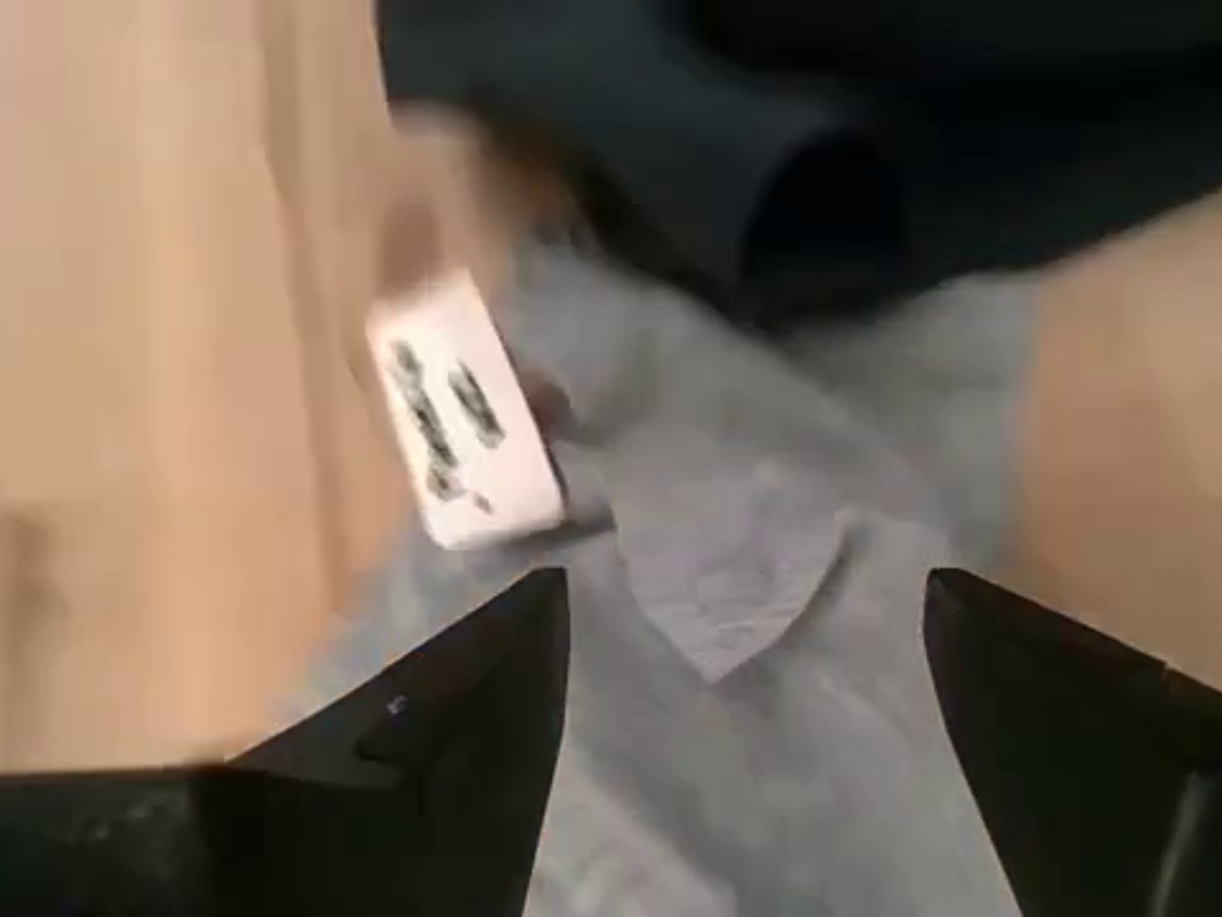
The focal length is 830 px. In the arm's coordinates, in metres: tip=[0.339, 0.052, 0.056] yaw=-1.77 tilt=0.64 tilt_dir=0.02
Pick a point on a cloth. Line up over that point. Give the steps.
Cloth: at (724, 536)
Spot straight below the gripper: (783, 627)
Gap right in the picture ≈ -0.011 m
Gap up in the picture ≈ 0.018 m
Picture right, in the arm's axes = (cos(yaw), sin(yaw)) = (cos(-1.77), sin(-1.77)) = (-0.198, -0.980)
Picture up, in the arm's axes = (-sin(yaw), cos(yaw)) = (0.980, -0.198)
Move = gap right × picture right + gap up × picture up = -0.011 × (-0.198, -0.980) + 0.018 × (0.980, -0.198) = (0.020, 0.007) m
Goal = tip + move = (0.339, 0.052) + (0.020, 0.007) = (0.359, 0.059) m
Distance to move = √(0.020² + 0.007²) = 0.021 m
Lined up already (within 0.02 m)? 0.021 ≥ 0.02, so no
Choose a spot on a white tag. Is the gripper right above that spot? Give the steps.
White tag: at (462, 413)
Spot straight below the gripper: (783, 627)
Gap right in the picture ≈ -0.066 m
Gap up in the picture ≈ 0.046 m
Picture right, in the arm's axes = (cos(yaw), sin(yaw)) = (cos(-1.77), sin(-1.77)) = (-0.198, -0.980)
Picture up, in the arm's axes = (-sin(yaw), cos(yaw)) = (0.980, -0.198)
Move = gap right × picture right + gap up × picture up = -0.066 × (-0.198, -0.980) + 0.046 × (0.980, -0.198) = (0.058, 0.056) m
Goal = tip + move = (0.339, 0.052) + (0.058, 0.056) = (0.397, 0.108) m
Distance to move = √(0.058² + 0.056²) = 0.081 m
Lined up (within 0.02 m)? 0.081 ≥ 0.02, so no
